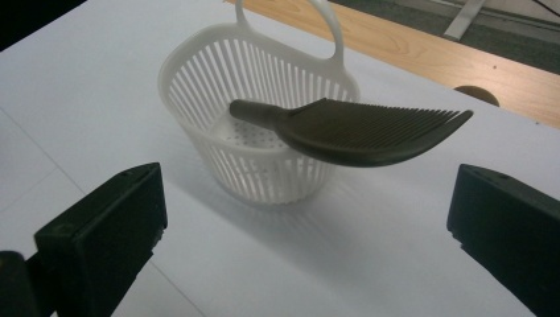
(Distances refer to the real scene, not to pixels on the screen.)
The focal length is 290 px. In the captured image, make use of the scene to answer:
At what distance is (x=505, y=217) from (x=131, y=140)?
30.9 cm

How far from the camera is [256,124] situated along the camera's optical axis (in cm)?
23.0

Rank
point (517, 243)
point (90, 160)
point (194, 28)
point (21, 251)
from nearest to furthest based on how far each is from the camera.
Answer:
point (517, 243) < point (21, 251) < point (90, 160) < point (194, 28)

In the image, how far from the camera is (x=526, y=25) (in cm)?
118.3

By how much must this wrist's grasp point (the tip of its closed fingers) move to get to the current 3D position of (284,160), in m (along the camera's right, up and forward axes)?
(-0.006, 0.005, 0.058)

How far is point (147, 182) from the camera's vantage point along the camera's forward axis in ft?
0.258

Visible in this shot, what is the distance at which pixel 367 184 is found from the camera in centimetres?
24.5

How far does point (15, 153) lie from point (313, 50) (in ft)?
1.129

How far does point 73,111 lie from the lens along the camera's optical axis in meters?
0.326

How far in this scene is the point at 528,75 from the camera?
0.314 meters

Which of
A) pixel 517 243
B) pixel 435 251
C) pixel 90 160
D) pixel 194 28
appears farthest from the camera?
pixel 194 28

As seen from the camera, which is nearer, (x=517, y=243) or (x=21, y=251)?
(x=517, y=243)

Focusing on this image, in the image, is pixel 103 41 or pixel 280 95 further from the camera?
pixel 103 41

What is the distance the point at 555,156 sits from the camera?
242 millimetres

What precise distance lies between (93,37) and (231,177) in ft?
1.114

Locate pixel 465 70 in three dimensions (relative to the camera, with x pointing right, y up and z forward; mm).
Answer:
(213, 100, 326)

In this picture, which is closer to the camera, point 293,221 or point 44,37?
point 293,221

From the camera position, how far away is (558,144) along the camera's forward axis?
0.811 feet

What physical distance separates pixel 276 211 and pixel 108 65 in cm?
29.5

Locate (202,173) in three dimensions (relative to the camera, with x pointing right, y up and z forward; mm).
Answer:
(-71, -15, 267)

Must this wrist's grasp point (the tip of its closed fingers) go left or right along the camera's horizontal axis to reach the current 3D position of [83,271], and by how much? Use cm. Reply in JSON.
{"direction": "left", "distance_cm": 4.8}

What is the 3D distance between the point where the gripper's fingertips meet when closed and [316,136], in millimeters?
37

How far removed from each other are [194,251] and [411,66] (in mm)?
308

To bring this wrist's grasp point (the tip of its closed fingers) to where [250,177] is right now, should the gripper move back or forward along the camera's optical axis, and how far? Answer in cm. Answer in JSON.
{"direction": "forward", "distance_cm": 8.8}

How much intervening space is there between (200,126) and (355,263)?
0.177 metres

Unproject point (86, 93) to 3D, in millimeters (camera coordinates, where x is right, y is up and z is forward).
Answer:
(-230, 78, 340)

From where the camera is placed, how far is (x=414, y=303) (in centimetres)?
19.7
